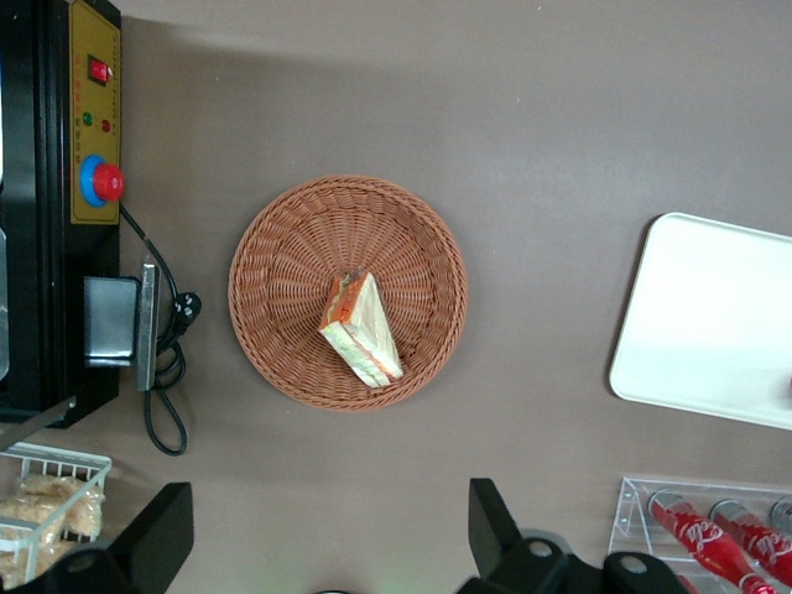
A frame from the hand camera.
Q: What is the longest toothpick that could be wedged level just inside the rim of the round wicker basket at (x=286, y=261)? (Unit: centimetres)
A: About 27.2 cm.
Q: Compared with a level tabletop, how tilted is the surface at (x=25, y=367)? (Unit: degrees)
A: About 0°.
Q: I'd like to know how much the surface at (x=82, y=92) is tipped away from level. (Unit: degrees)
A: About 88°.
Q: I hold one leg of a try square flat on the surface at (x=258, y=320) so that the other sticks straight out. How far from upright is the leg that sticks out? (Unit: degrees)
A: About 46°.
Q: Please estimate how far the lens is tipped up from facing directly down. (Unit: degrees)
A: About 8°.
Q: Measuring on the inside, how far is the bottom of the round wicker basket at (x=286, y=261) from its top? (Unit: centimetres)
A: About 4.2 cm.
